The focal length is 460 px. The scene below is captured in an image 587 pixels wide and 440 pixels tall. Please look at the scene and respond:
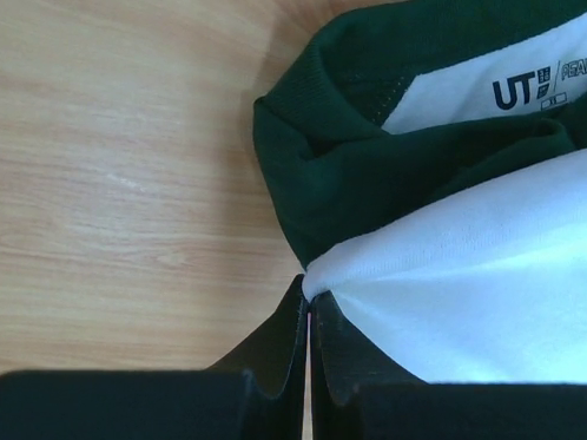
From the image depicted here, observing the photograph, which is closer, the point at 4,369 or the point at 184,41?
the point at 184,41

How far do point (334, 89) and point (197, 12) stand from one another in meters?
0.047

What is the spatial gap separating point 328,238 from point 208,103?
6.0cm

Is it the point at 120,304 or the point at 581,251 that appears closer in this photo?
the point at 581,251

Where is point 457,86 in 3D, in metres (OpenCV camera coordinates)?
(0.056, -0.045, 0.155)

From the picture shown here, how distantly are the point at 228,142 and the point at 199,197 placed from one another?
0.071 ft

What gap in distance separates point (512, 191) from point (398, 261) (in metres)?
0.040

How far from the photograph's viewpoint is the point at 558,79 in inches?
6.16

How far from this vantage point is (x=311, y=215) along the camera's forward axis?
0.155m

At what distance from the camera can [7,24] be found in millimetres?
135

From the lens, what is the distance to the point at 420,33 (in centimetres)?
14.7

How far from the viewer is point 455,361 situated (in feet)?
0.517

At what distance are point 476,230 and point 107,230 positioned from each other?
0.121 metres

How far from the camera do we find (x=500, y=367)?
16.2 centimetres

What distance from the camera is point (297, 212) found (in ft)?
0.506

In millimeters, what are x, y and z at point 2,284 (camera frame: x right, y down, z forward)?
(-101, 23, 162)

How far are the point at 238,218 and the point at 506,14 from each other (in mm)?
113

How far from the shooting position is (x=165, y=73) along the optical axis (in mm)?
145

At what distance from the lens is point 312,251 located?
158 mm

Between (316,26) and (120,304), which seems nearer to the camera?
(316,26)

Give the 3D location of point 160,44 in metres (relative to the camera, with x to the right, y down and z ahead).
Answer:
(-0.040, -0.053, 0.142)
